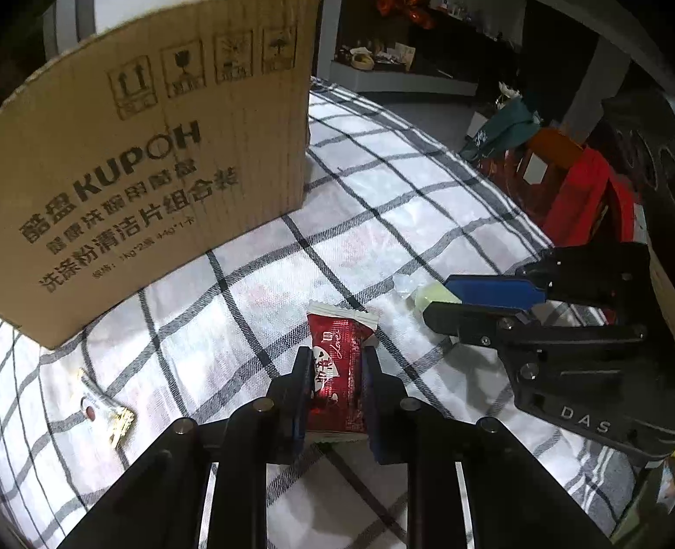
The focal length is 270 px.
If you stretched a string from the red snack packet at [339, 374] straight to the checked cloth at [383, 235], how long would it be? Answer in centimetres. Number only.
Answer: 11.4
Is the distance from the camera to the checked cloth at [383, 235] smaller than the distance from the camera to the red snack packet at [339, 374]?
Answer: No
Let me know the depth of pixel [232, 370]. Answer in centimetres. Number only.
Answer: 12.8
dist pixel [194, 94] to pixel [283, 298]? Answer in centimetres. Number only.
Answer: 12.0
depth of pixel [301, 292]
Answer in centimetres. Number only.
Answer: 15.8
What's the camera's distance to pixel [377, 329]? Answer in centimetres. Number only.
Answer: 15.1
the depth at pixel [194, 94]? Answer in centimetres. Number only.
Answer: 8.1
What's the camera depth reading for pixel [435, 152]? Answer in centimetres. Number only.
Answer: 27.1
